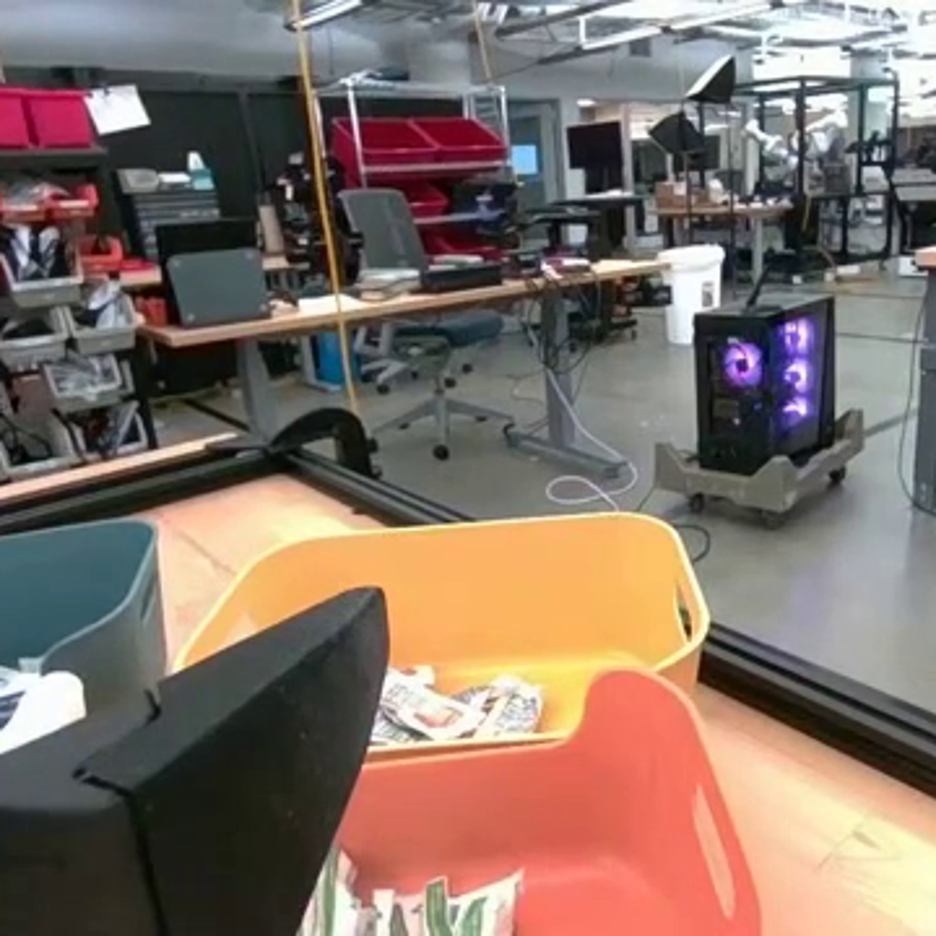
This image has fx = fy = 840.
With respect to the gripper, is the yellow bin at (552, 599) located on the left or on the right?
I'd say left.

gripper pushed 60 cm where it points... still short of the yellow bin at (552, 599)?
no

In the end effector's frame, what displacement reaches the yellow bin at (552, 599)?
Move the gripper 3.1 cm left, 16.3 cm down and 29.6 cm forward.

